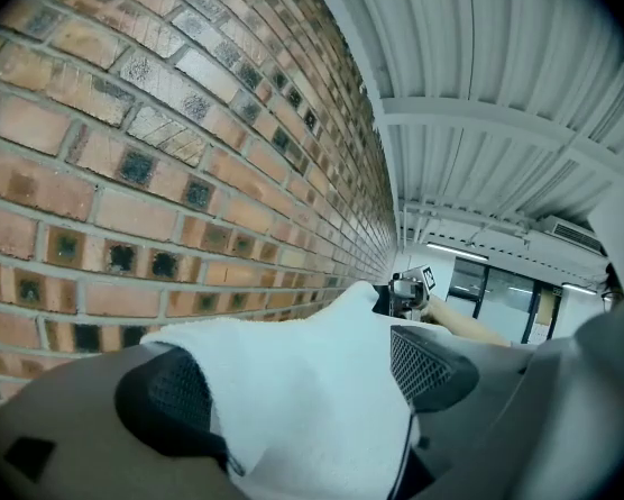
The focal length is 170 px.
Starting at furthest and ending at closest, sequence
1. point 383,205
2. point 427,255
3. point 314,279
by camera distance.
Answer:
point 427,255 > point 383,205 > point 314,279

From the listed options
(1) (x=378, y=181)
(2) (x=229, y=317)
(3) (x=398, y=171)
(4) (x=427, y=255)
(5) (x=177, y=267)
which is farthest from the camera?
(4) (x=427, y=255)

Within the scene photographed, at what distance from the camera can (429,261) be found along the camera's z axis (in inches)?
135.73

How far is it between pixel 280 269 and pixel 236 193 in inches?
8.77

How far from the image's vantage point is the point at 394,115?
95.0 cm

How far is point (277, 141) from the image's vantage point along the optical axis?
0.327m

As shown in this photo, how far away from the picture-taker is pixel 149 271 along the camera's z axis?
190mm

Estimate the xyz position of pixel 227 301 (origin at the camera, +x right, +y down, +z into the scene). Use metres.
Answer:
(-0.174, 0.107, 0.320)

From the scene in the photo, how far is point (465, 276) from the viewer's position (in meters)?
3.182

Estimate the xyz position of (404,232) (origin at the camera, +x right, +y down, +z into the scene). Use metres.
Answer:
(1.640, -0.316, 2.806)

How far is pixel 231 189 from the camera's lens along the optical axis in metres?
0.275

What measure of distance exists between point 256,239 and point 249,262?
5.0cm

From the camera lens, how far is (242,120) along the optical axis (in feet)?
0.815

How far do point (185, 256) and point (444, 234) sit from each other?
169.67 inches

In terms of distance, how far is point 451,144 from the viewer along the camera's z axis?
3.766 feet

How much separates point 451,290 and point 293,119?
460.6 cm

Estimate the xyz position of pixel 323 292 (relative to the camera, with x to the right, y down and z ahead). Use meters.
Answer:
(0.050, 0.182, 0.710)

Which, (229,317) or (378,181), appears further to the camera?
(378,181)

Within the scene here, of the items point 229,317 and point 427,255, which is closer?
point 229,317

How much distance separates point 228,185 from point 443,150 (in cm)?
192.1

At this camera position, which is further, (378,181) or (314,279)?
(378,181)

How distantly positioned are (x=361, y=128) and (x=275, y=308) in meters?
0.824

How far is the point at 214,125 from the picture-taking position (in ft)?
0.700
